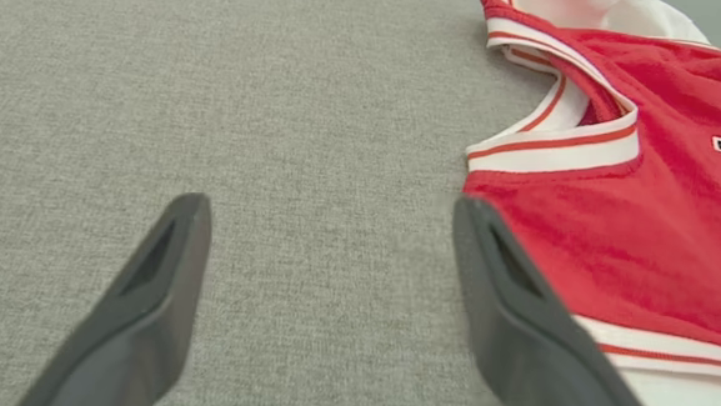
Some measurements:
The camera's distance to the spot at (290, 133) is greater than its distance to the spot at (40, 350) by 9.0 cm.
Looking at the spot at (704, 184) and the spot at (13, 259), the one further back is the spot at (704, 184).
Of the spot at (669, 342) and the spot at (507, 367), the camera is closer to the spot at (507, 367).
